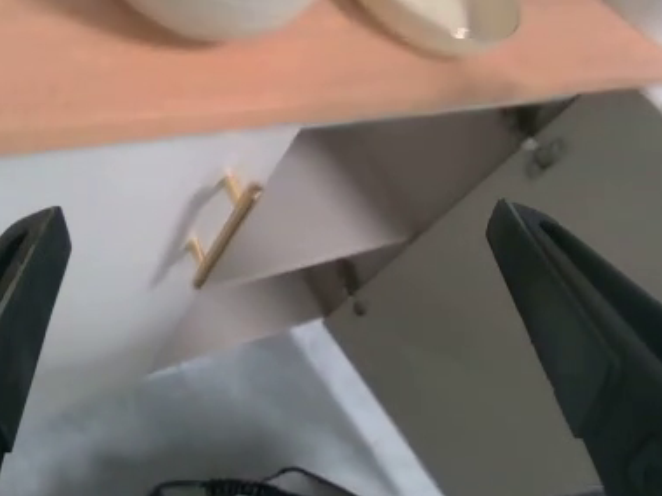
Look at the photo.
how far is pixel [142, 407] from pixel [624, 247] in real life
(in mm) 742 millimetres
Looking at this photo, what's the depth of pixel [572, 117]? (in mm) 637 millimetres
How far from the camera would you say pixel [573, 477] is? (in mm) 802 millimetres
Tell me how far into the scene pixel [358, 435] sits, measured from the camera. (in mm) 1110 millimetres
